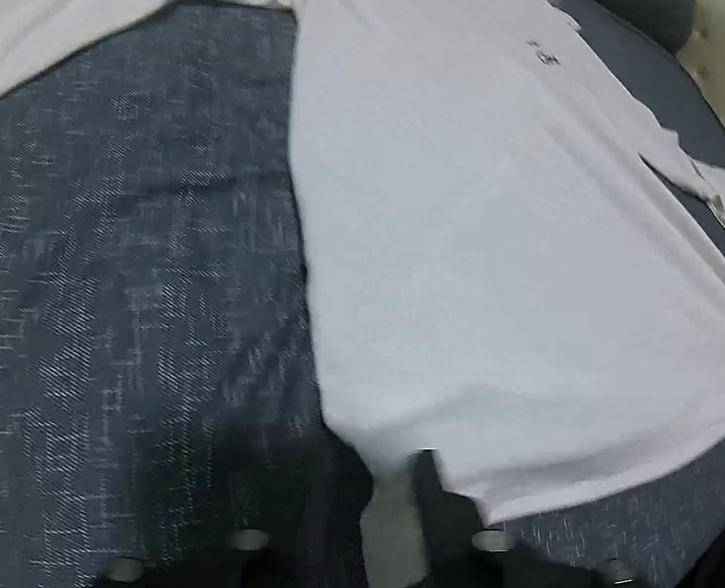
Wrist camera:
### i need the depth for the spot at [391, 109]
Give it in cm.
about 25.1 centimeters

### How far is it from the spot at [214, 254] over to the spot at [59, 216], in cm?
about 8.0 centimeters

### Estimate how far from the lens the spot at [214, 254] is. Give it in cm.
about 17.4 centimeters

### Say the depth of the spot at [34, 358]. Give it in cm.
about 12.7 centimeters

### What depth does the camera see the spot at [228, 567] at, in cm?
about 6.4 centimeters

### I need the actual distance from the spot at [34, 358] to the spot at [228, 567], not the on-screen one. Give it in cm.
about 12.4 centimeters

